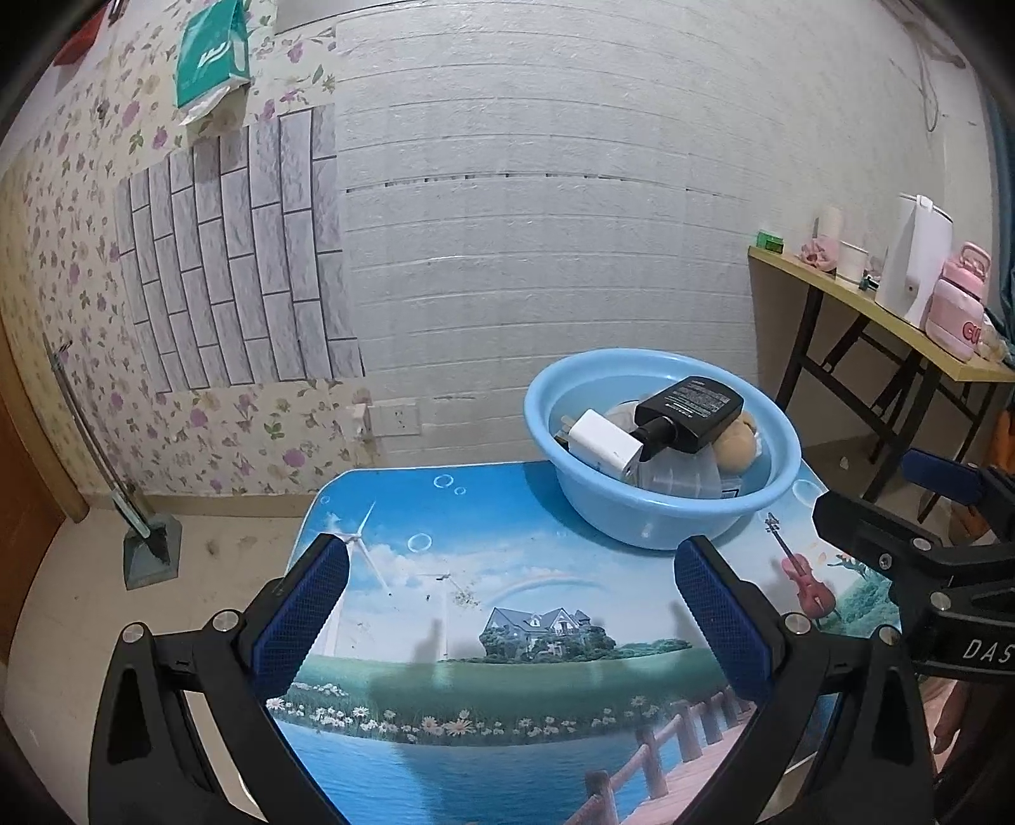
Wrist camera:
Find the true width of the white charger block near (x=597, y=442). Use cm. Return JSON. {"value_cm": 3.1}
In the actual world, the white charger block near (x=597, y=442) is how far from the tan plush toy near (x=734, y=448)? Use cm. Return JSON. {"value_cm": 12.8}
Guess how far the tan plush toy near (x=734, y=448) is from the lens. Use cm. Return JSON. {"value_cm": 27.3}
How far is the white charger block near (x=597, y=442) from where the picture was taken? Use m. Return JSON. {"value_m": 0.243}
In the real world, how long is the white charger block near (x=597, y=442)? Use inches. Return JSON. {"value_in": 1.9}
